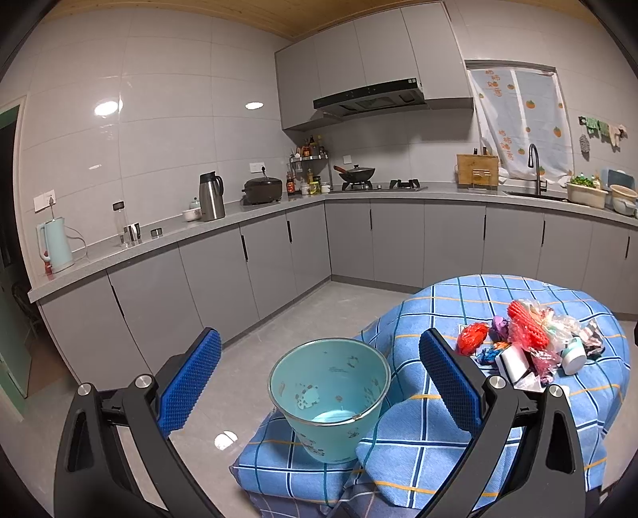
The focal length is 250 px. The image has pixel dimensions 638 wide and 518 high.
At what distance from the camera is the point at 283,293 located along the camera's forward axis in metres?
1.737

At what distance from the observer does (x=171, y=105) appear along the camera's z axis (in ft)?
4.256

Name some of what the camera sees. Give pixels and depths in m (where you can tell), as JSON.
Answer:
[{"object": "red net", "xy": [524, 325]}, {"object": "kettle", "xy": [56, 245]}, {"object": "light teal bucket", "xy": [330, 395], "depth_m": 0.542}, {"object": "grey floor", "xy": [303, 315], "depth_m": 1.735}, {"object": "small white pot", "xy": [574, 355]}]

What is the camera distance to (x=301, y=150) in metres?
2.334

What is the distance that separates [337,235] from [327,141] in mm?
1100

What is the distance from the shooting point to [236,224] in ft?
4.401

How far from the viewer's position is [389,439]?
297 millimetres

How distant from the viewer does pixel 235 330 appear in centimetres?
142.1

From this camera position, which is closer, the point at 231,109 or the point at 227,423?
the point at 227,423

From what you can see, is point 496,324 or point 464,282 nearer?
point 496,324

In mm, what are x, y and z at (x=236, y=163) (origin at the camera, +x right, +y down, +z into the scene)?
(-706, -840, 1888)

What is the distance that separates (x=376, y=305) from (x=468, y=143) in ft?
5.098

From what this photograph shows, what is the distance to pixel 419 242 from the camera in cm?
162.9

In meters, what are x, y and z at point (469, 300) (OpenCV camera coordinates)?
(0.380, 0.097, 0.534)

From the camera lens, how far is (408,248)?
1.696m

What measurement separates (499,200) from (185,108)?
2.277m

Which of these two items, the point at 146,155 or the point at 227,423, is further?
the point at 146,155

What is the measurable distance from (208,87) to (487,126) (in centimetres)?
232.7
